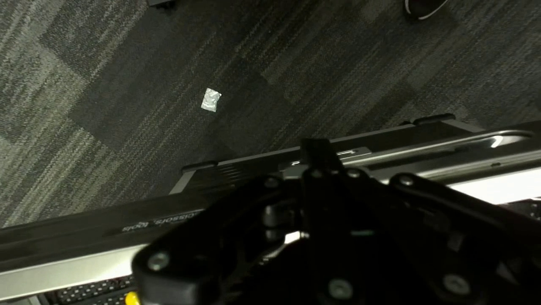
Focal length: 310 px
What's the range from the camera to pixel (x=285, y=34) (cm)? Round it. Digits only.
93
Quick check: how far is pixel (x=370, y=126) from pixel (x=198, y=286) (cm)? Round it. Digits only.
100
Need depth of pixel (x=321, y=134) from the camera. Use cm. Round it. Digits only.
101
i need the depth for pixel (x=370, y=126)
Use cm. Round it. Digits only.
101
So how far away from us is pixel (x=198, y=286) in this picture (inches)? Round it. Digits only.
3
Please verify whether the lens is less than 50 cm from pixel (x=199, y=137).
no
